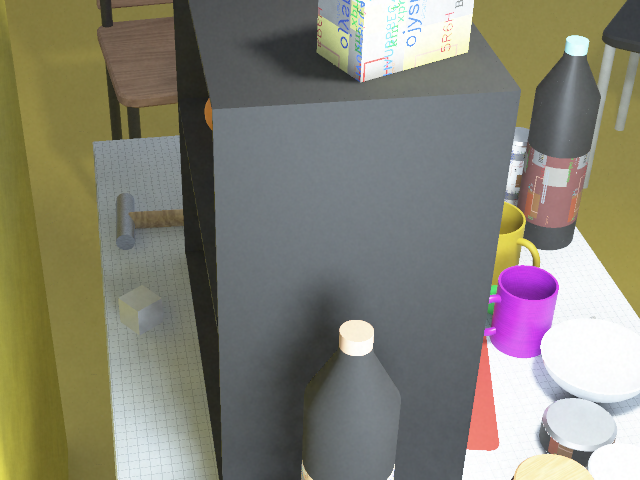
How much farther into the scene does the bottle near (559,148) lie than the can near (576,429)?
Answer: 0.25 m more distance.
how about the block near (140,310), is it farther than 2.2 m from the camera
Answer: No
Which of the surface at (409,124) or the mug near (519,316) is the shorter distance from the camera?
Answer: That would be the surface at (409,124).
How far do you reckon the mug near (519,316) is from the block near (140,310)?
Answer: My estimate is 0.48 m.
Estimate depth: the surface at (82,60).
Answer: Roughly 3.62 m.
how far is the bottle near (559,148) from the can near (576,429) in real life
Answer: ~0.42 m
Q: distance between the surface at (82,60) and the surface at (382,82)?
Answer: Estimated: 2.84 m.
